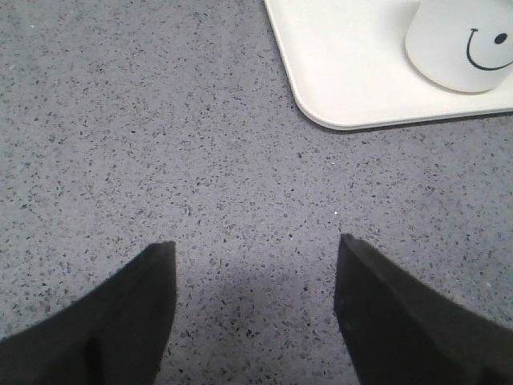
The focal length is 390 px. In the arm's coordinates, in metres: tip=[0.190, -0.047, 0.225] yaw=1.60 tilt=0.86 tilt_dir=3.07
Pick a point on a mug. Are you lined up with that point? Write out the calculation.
Mug: pixel (461, 43)
Going straight down, the gripper lands at: (223, 334)
Offset right in the picture ≈ 0.156 m
Offset up in the picture ≈ 0.196 m
Picture right, in the arm's axes = (cos(yaw), sin(yaw)) = (cos(1.60), sin(1.60)) = (-0.029, 1.000)
Picture up, in the arm's axes = (-sin(yaw), cos(yaw)) = (-1.000, -0.029)
Move = offset right · picture right + offset up · picture up = 0.156 · (-0.029, 1.000) + 0.196 · (-1.000, -0.029) = (-0.201, 0.150) m
Goal = tip + move = (0.190, -0.047) + (-0.201, 0.150) = (-0.011, 0.103) m
Length of the move = √((-0.201)² + 0.150²) = 0.251 m
Lined up (within 0.02 m)? 0.251 ≥ 0.02, so no
